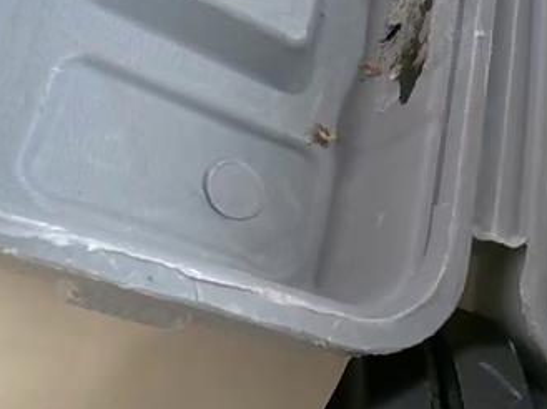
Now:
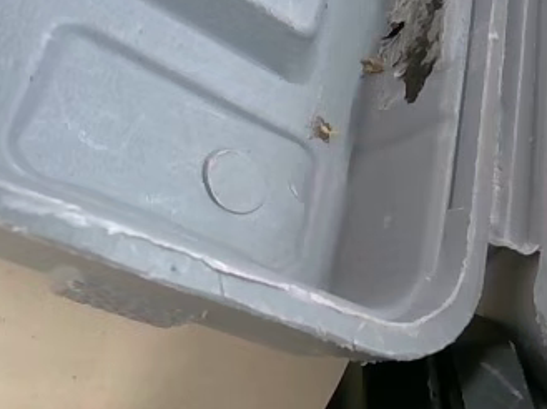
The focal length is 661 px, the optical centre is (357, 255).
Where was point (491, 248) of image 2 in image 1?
[476, 243]
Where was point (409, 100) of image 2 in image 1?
[403, 101]
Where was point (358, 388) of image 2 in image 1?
on the gripper
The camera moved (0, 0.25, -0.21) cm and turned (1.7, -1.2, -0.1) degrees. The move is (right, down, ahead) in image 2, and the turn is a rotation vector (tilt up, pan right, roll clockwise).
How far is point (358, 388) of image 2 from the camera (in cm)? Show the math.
In image 1: it moves with the camera, so can't triangulate
Depth ≈ 7.2 cm
